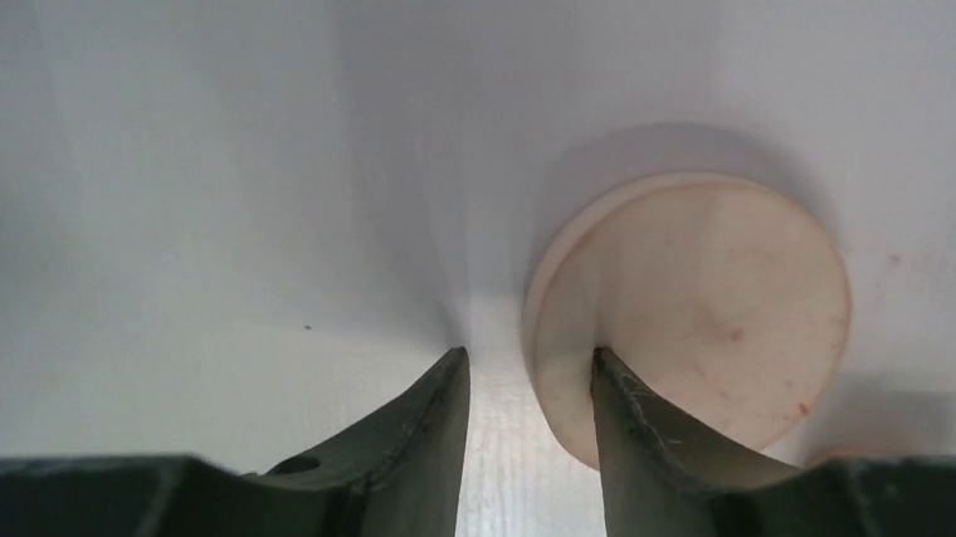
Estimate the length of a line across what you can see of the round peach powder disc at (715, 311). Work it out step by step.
Actual size: about 8.5 cm
Edge pixels: (524, 332), (849, 297)
Apparent size = sqrt((849 - 524)^2 + (332 - 297)^2) = 327 px
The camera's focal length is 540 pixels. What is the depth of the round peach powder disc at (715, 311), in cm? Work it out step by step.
Distance = focal length * actual size / apparent size = 540 * 8.5 / 327 = 14.0 cm
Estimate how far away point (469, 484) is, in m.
0.17
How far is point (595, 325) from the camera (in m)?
0.14
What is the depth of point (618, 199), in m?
0.13
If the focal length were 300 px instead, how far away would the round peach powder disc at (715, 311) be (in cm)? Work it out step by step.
Distance = focal length * actual size / apparent size = 300 * 8.5 / 327 = 7.8 cm
